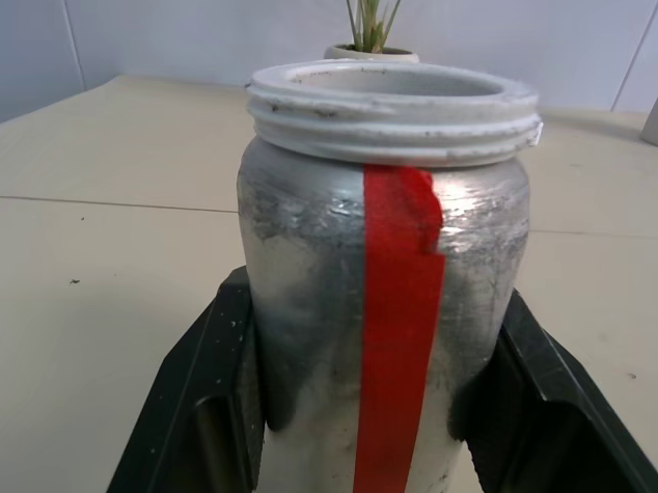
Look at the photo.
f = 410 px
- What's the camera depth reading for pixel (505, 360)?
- Approximately 6.3 cm.
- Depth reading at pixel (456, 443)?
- I'd estimate 7.2 cm.
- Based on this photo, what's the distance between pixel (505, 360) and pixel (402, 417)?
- It comes to 1.8 cm.
